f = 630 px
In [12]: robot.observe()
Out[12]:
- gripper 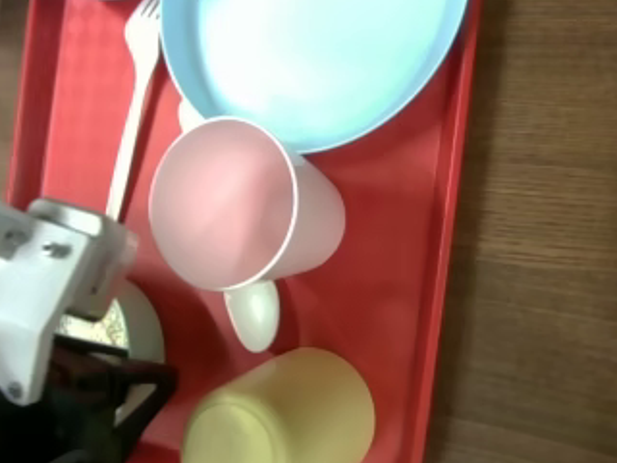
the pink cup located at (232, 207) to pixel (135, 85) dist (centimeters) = 12.5
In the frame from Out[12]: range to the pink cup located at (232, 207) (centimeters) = 33.1
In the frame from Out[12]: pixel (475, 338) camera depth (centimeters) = 31.4
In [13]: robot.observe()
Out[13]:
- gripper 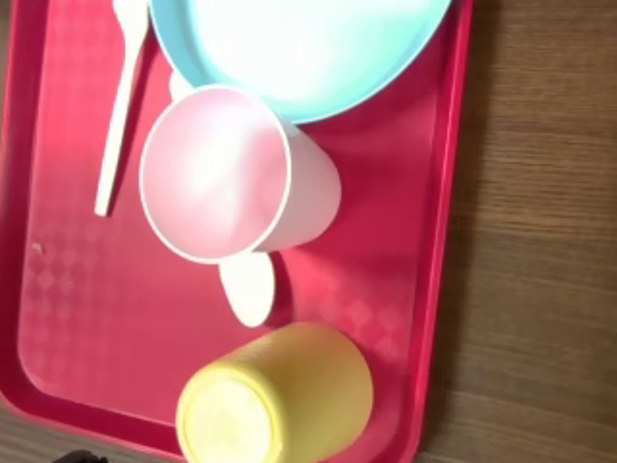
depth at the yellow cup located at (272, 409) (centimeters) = 26.1
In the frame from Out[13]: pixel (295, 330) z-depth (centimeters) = 33.0
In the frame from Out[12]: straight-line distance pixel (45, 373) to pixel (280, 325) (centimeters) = 14.1
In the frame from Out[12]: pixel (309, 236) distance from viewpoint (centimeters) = 29.3
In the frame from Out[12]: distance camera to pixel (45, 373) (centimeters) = 24.7
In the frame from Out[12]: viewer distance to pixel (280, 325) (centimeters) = 36.0
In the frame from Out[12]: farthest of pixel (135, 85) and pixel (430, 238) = pixel (135, 85)
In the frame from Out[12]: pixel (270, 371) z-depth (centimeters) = 30.6
